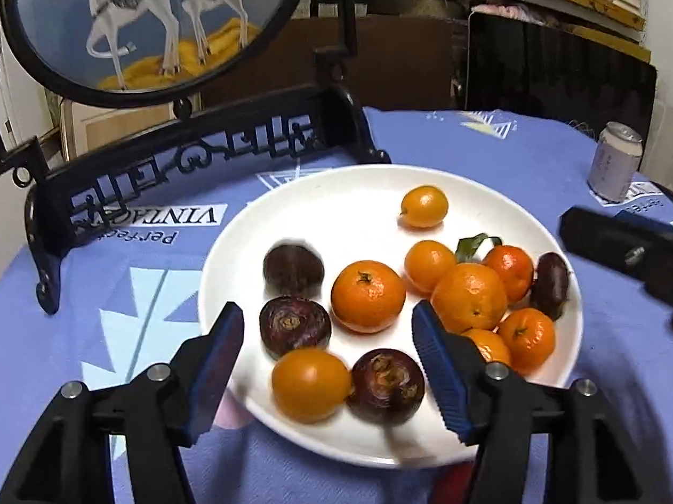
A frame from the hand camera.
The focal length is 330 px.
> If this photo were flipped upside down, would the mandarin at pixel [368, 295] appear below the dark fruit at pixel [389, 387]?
Yes.
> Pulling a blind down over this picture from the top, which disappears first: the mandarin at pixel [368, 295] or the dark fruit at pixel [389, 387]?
The mandarin.
